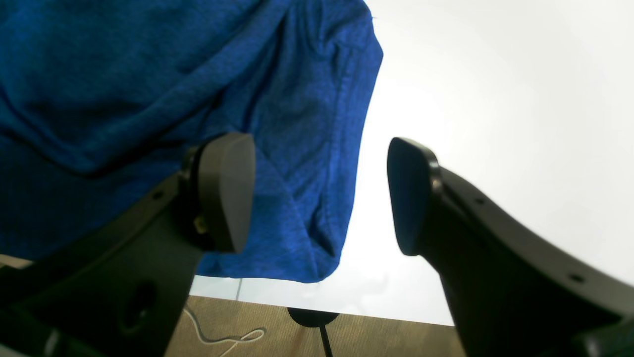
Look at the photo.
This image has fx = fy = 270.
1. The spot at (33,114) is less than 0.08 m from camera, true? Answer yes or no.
no
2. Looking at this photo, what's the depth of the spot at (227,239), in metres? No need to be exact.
0.09
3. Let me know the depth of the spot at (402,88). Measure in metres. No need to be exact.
0.19
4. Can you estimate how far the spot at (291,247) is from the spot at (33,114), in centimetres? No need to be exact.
16
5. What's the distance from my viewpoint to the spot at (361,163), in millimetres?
192
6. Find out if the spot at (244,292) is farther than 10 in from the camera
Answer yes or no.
no
